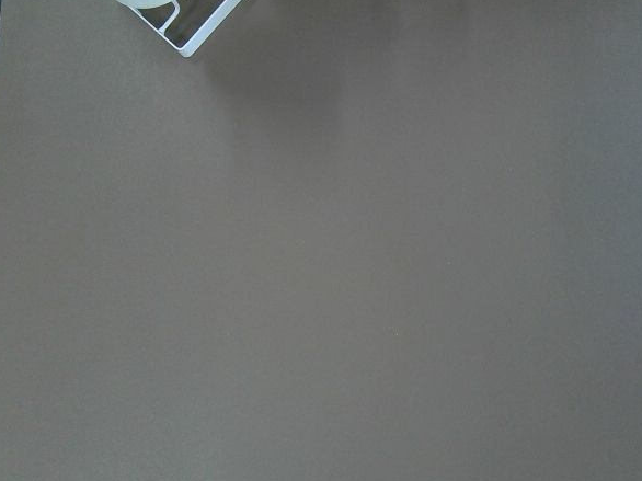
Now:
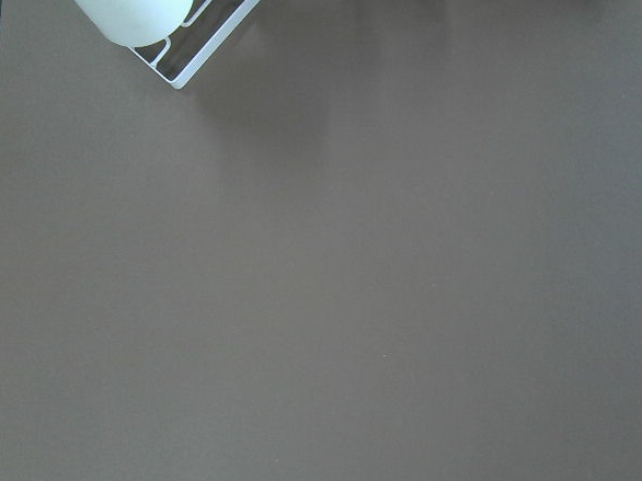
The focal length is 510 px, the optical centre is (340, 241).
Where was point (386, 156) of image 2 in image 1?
[401, 129]
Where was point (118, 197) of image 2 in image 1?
[124, 169]
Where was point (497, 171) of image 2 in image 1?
[516, 147]
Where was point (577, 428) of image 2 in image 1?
[593, 412]
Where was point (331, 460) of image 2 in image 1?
[339, 440]
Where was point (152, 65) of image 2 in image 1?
[160, 31]
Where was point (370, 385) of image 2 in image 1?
[381, 364]
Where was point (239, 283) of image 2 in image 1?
[247, 258]
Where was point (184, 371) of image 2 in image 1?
[190, 348]
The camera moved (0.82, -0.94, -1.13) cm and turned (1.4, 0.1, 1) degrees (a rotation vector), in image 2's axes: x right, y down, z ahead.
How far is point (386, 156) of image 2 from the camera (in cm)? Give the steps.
Match in image 1: (401, 129)
Lens distortion: small
With the camera's turn undone = (401, 129) rotated by (-1.4, -0.1, -1) degrees = (398, 141)
Shift in y = 141 - 156 = -15 px
Pixels from centre = 141 - 241 = -100 px
Depth = (focal length × move down - pixels from centre × move ahead) / shift = (510 × (-0.94) - (-100) × (-1.13)) / (-15) = (-479.4 - 113) / (-15) = -592.4 / (-15) = 39.5 cm
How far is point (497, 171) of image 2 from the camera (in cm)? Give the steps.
Match in image 1: (516, 147)
Lens distortion: small
With the camera's turn undone = (516, 147) rotated by (-1.4, -0.1, -1) degrees = (513, 157)
Shift in x = 513 - 497 = 16 px
Pixels from centre = 513 - 340 = 173 px
Depth = (focal length × move right - pixels from centre × move ahead) / shift = (510 × 0.82 - 173 × (-1.13)) / 16 = (418.2 - (-195.49)) / 16 = 613.69 / 16 = 38.4 cm
